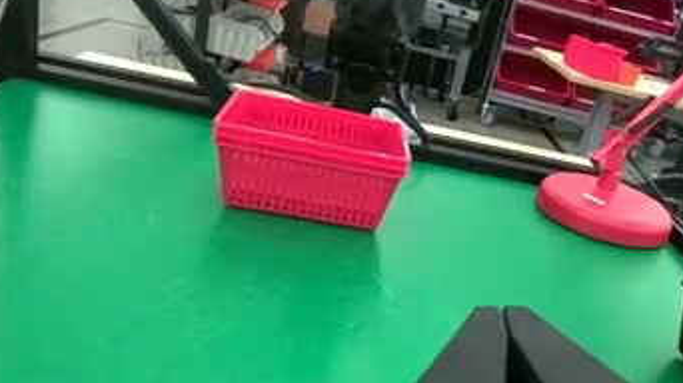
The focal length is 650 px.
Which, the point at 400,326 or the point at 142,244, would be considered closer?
the point at 400,326

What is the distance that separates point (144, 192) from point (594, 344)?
1.158ft

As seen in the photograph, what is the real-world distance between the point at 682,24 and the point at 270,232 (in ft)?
13.063

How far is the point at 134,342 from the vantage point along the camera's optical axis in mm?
348

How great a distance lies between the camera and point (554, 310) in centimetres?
45.4

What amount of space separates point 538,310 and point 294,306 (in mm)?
178

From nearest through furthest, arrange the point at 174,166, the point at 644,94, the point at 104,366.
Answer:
the point at 104,366 < the point at 174,166 < the point at 644,94

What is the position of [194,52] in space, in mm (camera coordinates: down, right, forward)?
(-144, -149, 708)

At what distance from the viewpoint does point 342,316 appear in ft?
1.323

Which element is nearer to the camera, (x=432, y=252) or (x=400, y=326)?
(x=400, y=326)

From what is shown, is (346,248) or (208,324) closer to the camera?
(208,324)

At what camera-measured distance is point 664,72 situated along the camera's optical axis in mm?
2896

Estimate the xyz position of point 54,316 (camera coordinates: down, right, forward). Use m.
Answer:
(0.066, -0.148, 0.359)

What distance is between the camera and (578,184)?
673mm

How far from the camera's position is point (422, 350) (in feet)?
1.250

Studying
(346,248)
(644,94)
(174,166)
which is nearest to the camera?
(346,248)

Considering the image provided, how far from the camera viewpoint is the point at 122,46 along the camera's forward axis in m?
3.698

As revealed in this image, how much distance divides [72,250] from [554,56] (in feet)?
7.946

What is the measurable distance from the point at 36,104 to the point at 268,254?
0.332 metres

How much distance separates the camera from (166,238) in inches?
18.12

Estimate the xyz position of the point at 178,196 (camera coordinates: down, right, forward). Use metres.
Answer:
(0.005, -0.124, 0.526)

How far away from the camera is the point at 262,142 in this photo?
489mm

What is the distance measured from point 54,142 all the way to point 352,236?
0.882 feet
